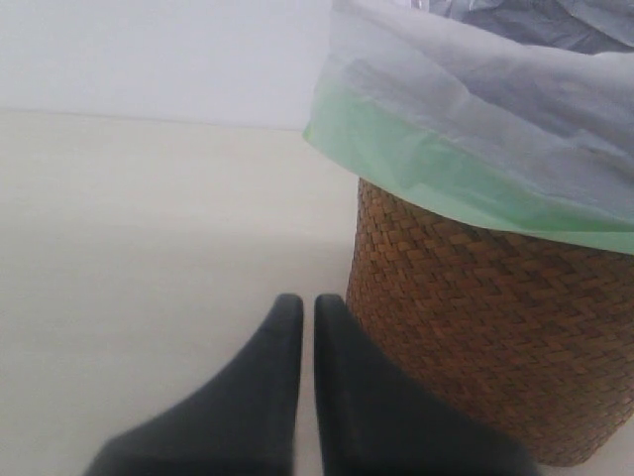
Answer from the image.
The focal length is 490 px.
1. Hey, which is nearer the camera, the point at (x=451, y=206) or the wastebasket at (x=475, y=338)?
The point at (x=451, y=206) is closer.
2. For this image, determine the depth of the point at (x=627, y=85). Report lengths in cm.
Roughly 16.3 cm from the viewpoint.
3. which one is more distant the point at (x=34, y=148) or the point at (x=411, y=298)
The point at (x=34, y=148), it's more distant.
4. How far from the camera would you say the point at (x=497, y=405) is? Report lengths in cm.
I'd say 26.9 cm.
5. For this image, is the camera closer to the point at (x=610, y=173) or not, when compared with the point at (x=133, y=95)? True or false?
true
